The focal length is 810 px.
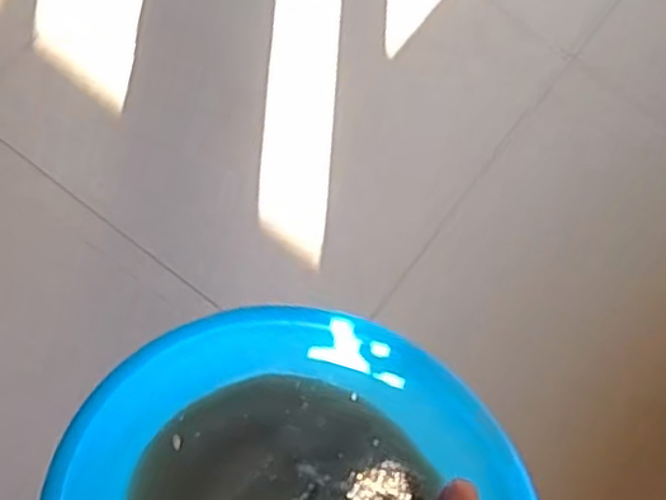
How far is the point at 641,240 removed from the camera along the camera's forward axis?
186.5 centimetres

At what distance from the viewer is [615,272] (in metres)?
1.86

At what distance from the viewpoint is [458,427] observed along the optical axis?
0.69 metres

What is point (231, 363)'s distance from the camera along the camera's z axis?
0.70 meters

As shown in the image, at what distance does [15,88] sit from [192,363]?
1.06 m

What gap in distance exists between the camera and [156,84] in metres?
1.58

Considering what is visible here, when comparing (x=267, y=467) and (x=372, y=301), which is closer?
(x=267, y=467)

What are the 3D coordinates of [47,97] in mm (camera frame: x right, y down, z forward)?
(-551, -290, 1541)

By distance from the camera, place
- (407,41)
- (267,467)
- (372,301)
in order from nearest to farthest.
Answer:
(267,467)
(372,301)
(407,41)

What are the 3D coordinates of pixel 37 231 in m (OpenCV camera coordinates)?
(-0.557, -0.035, 1.477)

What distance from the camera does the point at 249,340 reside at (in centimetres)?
69.4

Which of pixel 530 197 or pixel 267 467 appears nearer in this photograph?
pixel 267 467

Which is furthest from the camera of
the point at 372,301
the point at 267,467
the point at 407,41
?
the point at 407,41

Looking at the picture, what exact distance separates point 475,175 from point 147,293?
0.67 meters

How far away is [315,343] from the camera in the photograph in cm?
70.5

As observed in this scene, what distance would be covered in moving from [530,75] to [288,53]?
0.47m

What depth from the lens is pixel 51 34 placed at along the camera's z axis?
1.57 metres

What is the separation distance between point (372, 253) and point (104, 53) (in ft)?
2.12

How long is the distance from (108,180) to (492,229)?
2.537 feet

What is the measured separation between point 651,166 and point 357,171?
670 millimetres

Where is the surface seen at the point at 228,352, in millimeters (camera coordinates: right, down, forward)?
(-92, 90, 694)

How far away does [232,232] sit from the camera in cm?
148.1

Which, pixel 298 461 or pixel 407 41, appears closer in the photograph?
pixel 298 461
